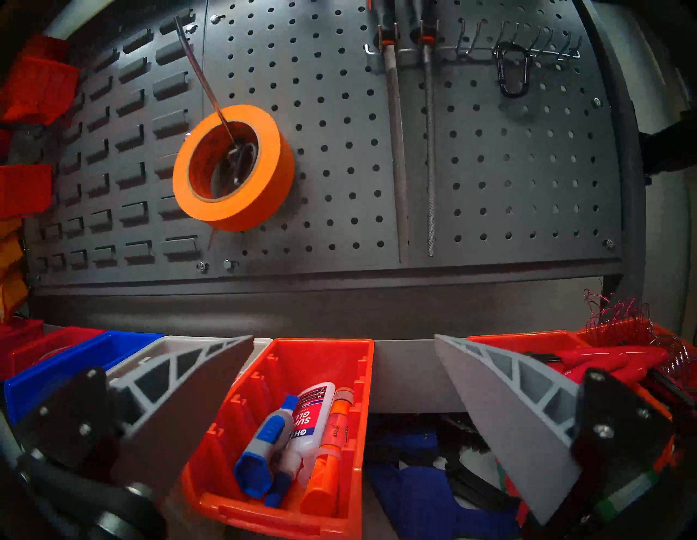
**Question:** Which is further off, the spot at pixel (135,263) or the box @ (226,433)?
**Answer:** the spot at pixel (135,263)

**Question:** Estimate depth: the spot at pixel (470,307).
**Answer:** roughly 32.8 cm

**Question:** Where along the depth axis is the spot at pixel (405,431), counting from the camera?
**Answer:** roughly 28.9 cm

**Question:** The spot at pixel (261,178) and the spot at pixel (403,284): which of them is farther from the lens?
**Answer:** the spot at pixel (403,284)

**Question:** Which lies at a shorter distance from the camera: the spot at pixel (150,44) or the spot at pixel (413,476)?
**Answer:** the spot at pixel (413,476)

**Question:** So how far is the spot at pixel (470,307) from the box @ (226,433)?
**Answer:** roughly 29.8 cm

